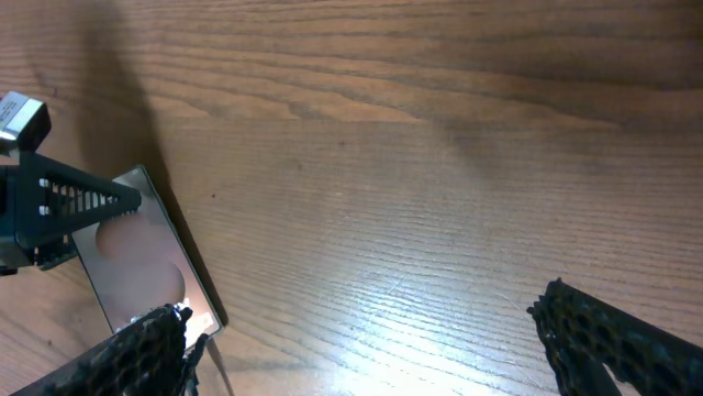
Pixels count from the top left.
[INFO] distance from camera to the spot at pixel 442,37: 9.0 in
[INFO] farther target (the spot at pixel 132,279, the spot at pixel 627,306): the spot at pixel 132,279
[INFO] camera proximity the spot at pixel 654,20 vs the spot at pixel 313,117: the spot at pixel 654,20
[INFO] the spot at pixel 307,160 depth: 10.5 in
